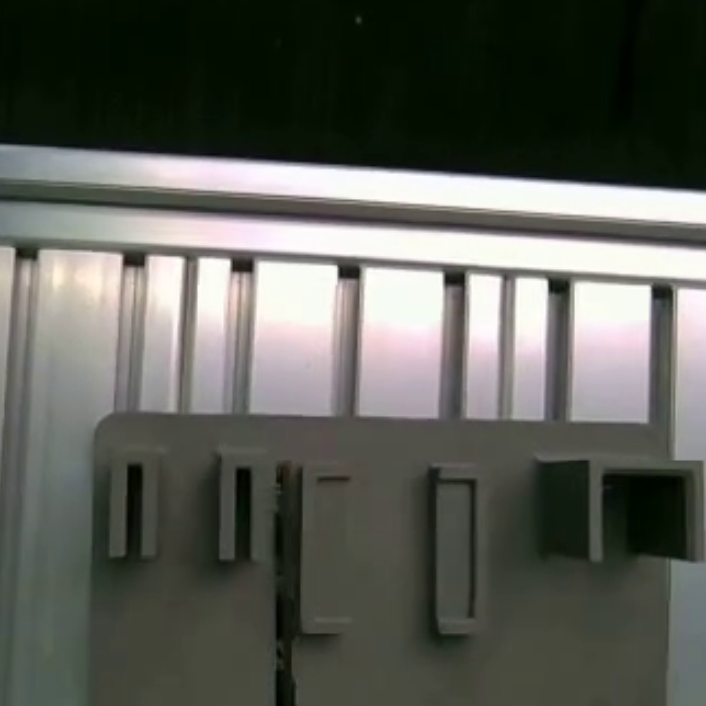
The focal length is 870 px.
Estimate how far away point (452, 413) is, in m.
0.322
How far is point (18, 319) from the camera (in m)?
0.316
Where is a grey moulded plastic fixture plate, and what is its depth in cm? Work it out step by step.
Pixel: (483, 665)
Edge pixels: (90, 653), (664, 665)
Size in the image = sqrt((664 - 90)^2 + (665 - 653)^2) = 574 px
True size ≈ 20.6 cm
Depth = focal length * true size / size in the image = 870 * 20.6 / 574 = 31.2 cm
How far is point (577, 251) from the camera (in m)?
0.323
